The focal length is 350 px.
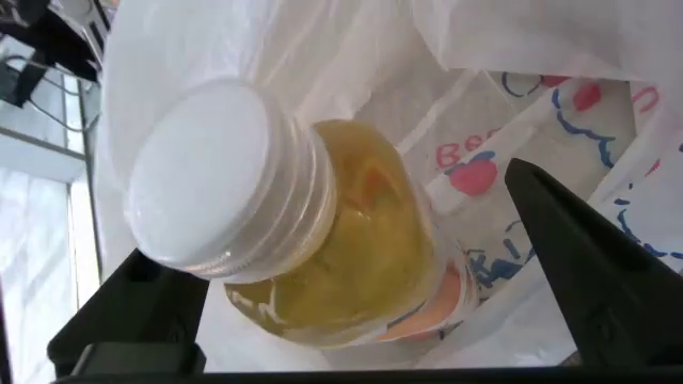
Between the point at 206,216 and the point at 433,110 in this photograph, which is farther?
the point at 433,110

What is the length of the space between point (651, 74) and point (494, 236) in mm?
99

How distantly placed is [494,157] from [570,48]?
0.065 metres

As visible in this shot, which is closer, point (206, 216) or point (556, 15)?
point (206, 216)

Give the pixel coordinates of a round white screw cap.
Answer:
(213, 176)

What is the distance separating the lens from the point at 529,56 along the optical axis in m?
0.186

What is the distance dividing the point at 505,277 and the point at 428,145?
0.306 ft

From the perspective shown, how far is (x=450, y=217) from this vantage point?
215 millimetres

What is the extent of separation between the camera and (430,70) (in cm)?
23.0

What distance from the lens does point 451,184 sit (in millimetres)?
219

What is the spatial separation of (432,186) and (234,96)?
17.7 cm

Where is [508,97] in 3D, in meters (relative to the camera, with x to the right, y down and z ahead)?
(0.098, -0.053, 0.201)

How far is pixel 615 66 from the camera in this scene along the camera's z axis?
0.517 ft

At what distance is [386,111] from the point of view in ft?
0.809

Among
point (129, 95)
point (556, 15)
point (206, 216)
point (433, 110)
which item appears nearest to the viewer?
point (206, 216)

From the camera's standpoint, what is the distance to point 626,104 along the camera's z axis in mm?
169

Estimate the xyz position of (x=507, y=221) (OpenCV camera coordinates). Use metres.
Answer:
(0.092, 0.018, 0.191)

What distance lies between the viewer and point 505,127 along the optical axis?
202 mm
